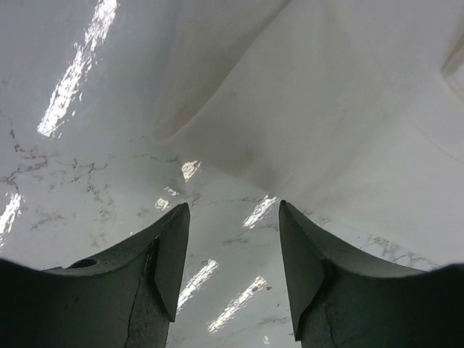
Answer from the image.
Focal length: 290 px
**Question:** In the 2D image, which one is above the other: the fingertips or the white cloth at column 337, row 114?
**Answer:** the white cloth at column 337, row 114

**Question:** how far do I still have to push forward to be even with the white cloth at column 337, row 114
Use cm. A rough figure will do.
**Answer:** 4

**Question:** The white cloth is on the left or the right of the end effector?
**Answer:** right

